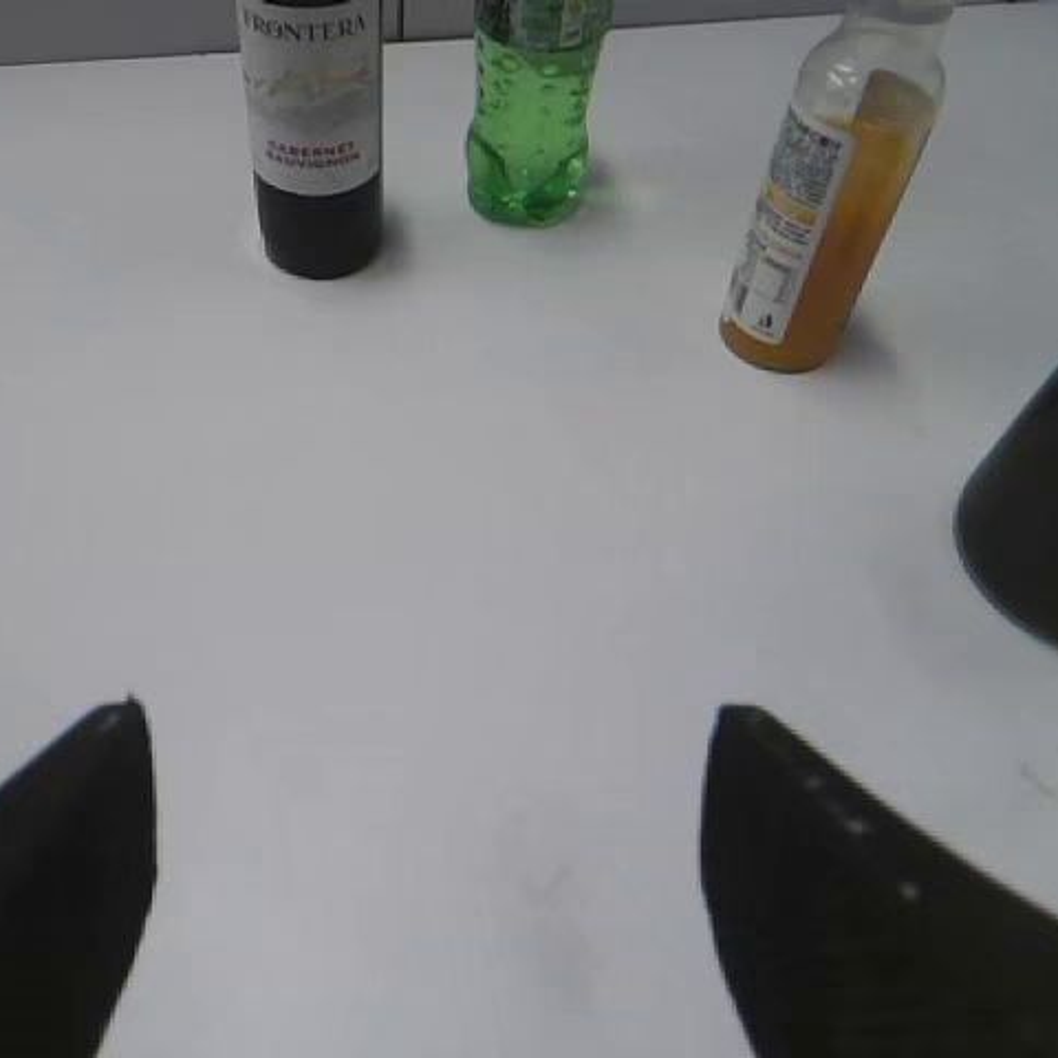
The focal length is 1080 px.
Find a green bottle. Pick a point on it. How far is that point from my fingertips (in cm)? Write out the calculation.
Where the fingertips would meet: at (428, 790), depth ~ 12.0 cm
Green bottle: at (538, 45), depth ~ 51.7 cm
Ahead = object depth - fingertip depth = 51.7 - 12.0 = 39.7 cm
Right of the fingertips ~ 6.0 cm
Down from the fingertips ~ -24.7 cm
Total distance = sqrt(ahead**2 + right**2 + down**2) = sqrt(39.7**2 + 6.0**2 + (-24.7)**2) = 47.1 cm
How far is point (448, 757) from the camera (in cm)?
37.9
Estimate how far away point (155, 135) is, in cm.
63.8
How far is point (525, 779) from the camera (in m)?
0.374
